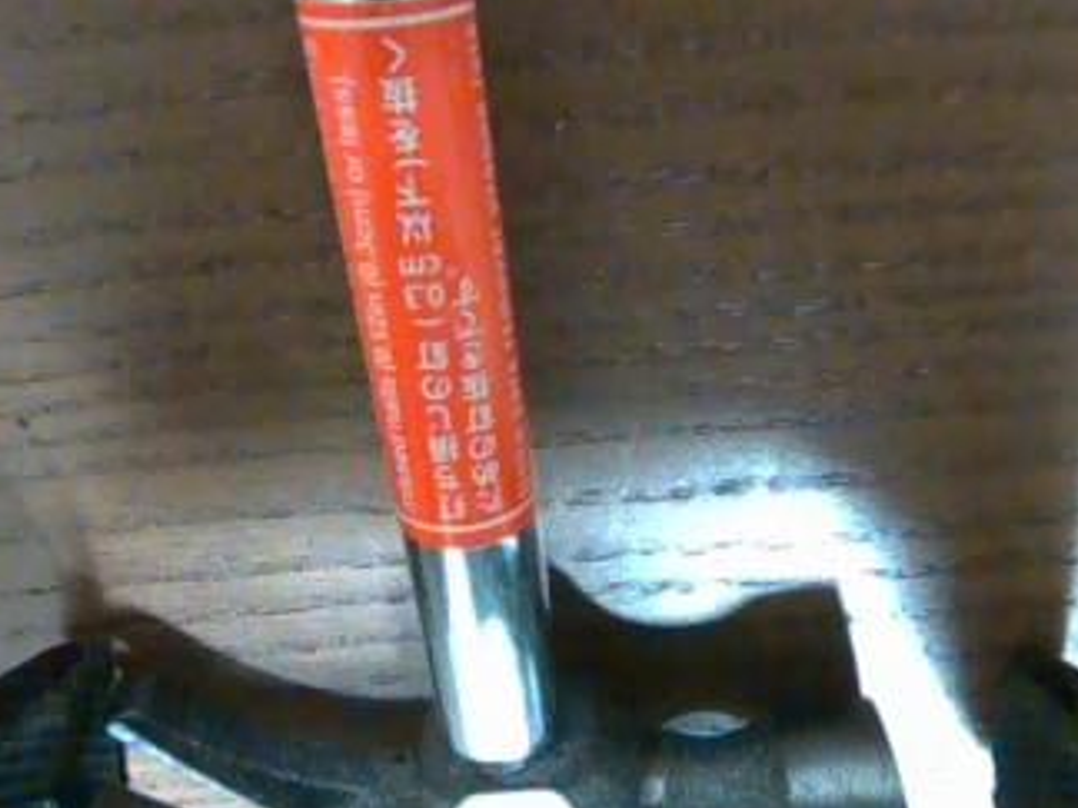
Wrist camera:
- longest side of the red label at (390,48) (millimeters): 36
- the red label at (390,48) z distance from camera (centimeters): 6
